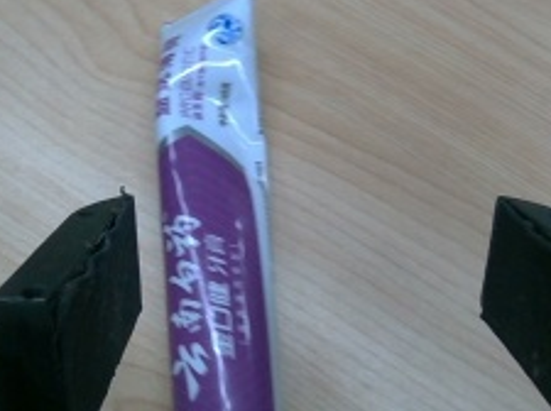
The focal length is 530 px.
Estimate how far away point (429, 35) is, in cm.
23.3
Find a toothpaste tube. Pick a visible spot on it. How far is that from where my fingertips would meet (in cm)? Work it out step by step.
Where the fingertips would meet: pixel (307, 226), depth ≈ 11.2 cm
Toothpaste tube: pixel (206, 113), depth ≈ 18.9 cm
Forward = object depth - fingertip depth = 18.9 - 11.2 = 7.7 cm
Right of the fingertips ≈ -3.0 cm
Down from the fingertips ≈ -3.5 cm
Straight-line distance = √(forward² + right² + down²) = √(7.7² + (-3.0)² + (-3.5)²) = 9.0 cm
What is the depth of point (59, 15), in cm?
22.3
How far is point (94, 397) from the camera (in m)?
0.076
